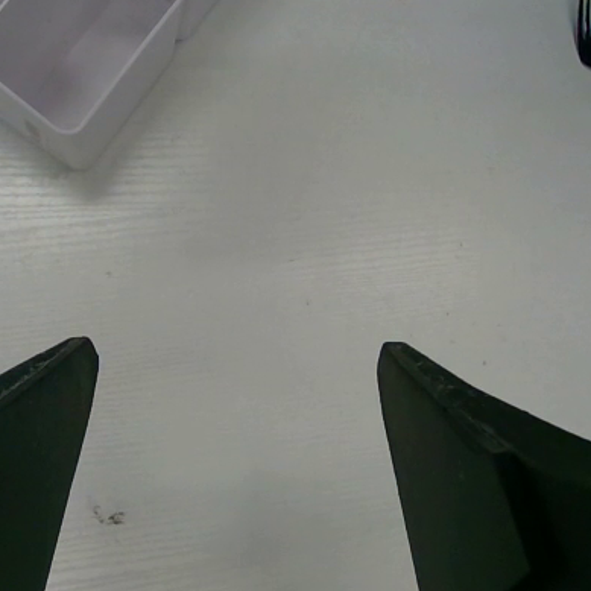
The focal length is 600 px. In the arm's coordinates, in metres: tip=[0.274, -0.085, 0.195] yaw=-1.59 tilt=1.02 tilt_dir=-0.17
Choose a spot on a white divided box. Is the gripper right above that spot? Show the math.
White divided box: pixel (53, 15)
Spot straight below the gripper: (173, 351)
Gap right in the picture ≈ -0.064 m
Gap up in the picture ≈ 0.156 m
Picture right, in the arm's axes = (cos(yaw), sin(yaw)) = (cos(-1.59), sin(-1.59)) = (-0.019, -1.000)
Picture up, in the arm's axes = (-sin(yaw), cos(yaw)) = (1.000, -0.019)
Move = gap right × picture right + gap up × picture up = -0.064 × (-0.019, -1.000) + 0.156 × (1.000, -0.019) = (0.157, 0.061) m
New position = tip + move = (0.274, -0.085) + (0.157, 0.061) = (0.431, -0.024) m
Distance to move = √(0.157² + 0.061²) = 0.168 m
Lined up (within 0.02 m)? 0.168 ≥ 0.02, so no
